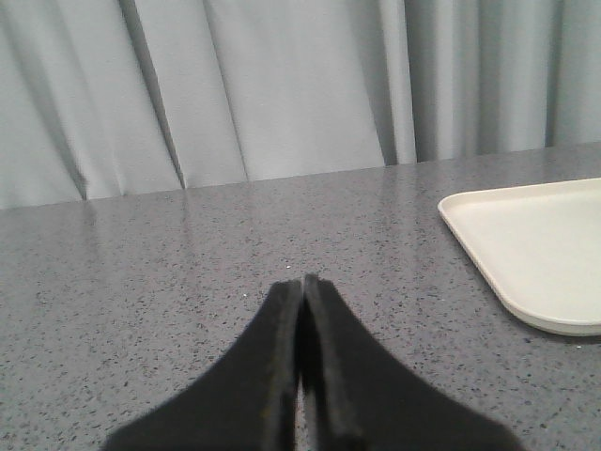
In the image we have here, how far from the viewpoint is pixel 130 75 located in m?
0.59

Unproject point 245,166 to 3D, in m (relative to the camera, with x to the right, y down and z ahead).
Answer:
(-0.078, -0.053, 0.643)

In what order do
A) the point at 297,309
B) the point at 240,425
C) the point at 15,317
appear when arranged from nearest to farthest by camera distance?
the point at 240,425, the point at 297,309, the point at 15,317

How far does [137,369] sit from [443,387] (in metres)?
0.17

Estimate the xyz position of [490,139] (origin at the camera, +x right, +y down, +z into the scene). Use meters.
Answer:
(0.268, -0.092, 0.656)

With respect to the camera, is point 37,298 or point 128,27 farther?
point 128,27

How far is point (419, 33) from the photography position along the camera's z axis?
1.998 feet

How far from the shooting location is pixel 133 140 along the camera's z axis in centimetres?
61.5

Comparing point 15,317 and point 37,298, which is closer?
point 15,317

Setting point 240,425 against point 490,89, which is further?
point 490,89

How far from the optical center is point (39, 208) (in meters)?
0.64

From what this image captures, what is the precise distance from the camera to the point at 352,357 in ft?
0.26

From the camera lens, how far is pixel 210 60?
58.1 centimetres

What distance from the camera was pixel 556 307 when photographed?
0.907 ft

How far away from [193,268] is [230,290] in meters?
0.06

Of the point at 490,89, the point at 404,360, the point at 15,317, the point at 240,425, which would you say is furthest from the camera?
the point at 490,89

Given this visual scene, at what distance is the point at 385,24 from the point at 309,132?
163 mm

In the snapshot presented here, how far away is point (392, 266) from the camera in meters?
0.35

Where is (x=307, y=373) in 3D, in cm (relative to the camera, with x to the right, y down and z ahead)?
(0.1, 3.7, 10.1)

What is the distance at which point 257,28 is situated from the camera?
589mm

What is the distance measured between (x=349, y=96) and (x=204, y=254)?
0.987 ft

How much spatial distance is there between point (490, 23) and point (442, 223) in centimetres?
33.6

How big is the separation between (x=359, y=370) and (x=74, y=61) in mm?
633
